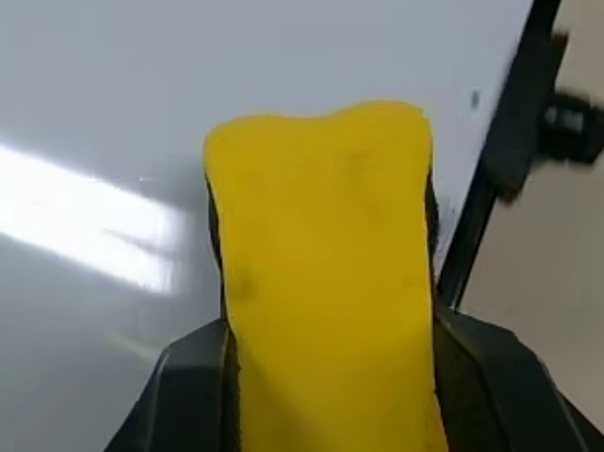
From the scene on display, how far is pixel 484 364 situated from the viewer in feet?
0.269

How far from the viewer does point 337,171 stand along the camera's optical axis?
10.9 centimetres

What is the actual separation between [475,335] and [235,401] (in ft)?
0.097

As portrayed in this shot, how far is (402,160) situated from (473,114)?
49mm

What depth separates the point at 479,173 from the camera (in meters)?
0.148

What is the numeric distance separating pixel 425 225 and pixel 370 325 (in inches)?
0.67

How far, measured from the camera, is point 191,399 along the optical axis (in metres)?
0.075

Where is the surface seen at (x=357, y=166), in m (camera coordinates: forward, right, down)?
(0.109, 0.007, -0.008)

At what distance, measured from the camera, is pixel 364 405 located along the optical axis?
3.57 inches

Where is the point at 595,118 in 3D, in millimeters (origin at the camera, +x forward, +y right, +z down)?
(147, 54, -19)

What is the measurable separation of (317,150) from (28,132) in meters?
0.069

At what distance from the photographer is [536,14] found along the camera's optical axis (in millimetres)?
160

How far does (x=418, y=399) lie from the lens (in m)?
0.091

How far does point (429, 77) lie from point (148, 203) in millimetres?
60

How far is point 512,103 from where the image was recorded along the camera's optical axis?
151mm

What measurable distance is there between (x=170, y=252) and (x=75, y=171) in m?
0.025

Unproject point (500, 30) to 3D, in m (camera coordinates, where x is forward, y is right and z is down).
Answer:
(0.158, 0.039, -0.038)

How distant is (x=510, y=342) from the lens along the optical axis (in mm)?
89
